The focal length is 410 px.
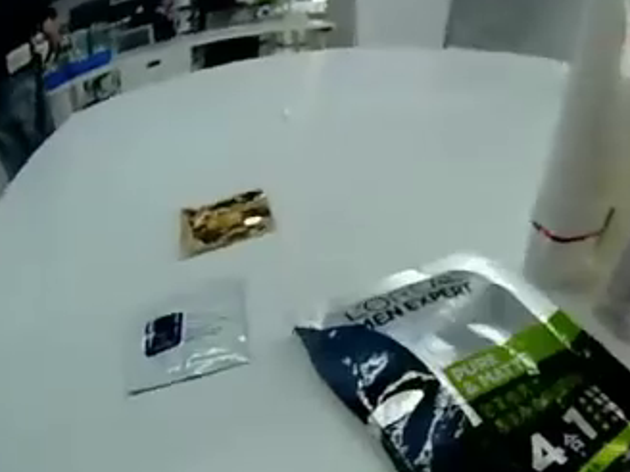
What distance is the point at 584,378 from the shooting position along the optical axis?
133 mm

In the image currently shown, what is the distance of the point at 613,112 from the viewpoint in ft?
0.437

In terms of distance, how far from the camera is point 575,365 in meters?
0.140

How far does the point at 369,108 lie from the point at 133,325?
37.2 cm

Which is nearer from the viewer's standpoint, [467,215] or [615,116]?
[615,116]

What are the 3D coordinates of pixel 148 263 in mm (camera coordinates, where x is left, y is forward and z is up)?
(110, 249, -12)

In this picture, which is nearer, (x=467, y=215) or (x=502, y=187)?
(x=467, y=215)

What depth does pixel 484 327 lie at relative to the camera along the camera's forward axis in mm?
167

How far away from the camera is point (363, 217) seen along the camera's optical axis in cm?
26.1

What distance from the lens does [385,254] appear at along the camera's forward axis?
0.743ft

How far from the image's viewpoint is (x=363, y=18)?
7.857ft

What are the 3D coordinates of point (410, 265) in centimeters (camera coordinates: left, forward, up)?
(-5.1, 21.4, -1.6)

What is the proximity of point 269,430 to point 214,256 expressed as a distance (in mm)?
126

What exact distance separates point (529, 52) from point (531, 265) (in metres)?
3.018

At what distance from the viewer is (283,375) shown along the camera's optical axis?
0.165 meters

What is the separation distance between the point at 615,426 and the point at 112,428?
0.216m

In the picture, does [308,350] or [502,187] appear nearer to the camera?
[308,350]

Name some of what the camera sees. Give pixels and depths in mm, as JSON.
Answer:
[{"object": "tall white tube", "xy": [592, 104], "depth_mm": 135}, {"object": "tall bottles", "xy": [629, 123], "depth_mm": 136}, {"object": "small silvery-blue sachet", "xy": [187, 336], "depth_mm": 192}, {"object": "little gold sachet", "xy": [225, 219], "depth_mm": 279}]
